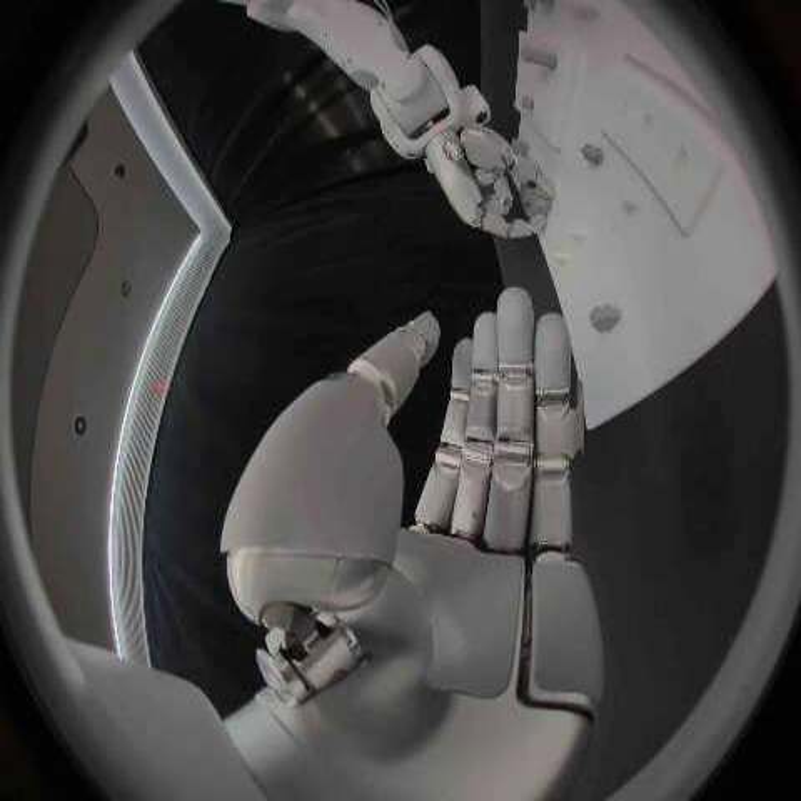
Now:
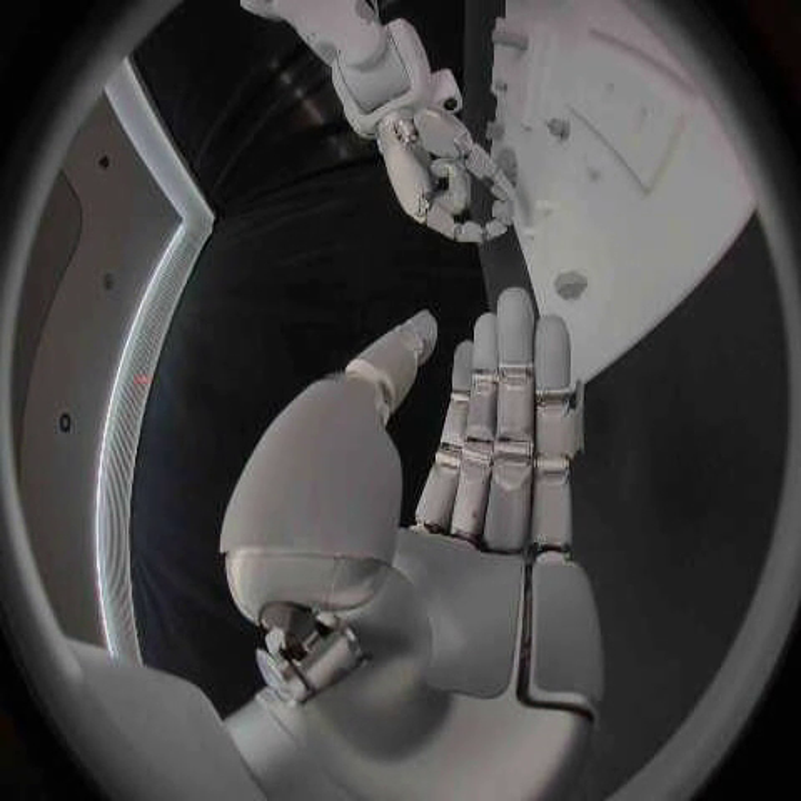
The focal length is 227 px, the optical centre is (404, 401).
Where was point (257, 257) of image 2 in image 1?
[274, 269]
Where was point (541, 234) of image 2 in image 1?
[573, 260]
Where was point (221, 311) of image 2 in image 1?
[237, 321]
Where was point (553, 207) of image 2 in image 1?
[585, 234]
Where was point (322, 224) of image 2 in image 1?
[339, 237]
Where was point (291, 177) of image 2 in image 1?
[307, 190]
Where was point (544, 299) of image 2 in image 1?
[575, 327]
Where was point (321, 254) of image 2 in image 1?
[338, 267]
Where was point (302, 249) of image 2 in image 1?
[319, 262]
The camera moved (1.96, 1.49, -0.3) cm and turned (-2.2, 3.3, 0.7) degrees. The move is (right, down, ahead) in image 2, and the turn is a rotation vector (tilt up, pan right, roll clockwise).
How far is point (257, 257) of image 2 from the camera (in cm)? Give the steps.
In image 1: (274, 269)
Lens distortion: too large to triangulate
Depth by eye ≈ 115.2 cm
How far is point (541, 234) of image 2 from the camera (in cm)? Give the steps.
In image 1: (573, 260)
Lens distortion: too large to triangulate
Depth by eye ≈ 19.8 cm
